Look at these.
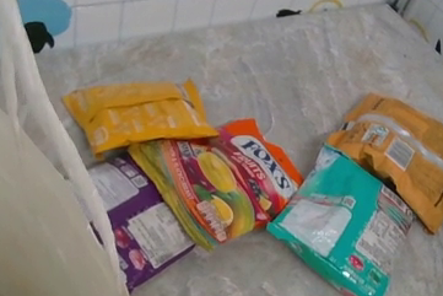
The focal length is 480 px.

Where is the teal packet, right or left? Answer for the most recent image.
right
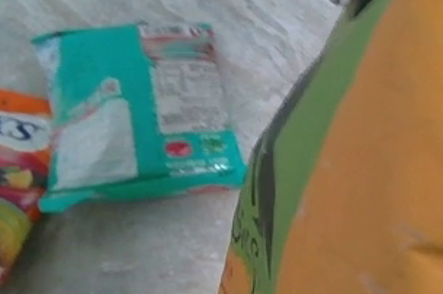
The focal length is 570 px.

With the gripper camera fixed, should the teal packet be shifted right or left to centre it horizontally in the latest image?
right
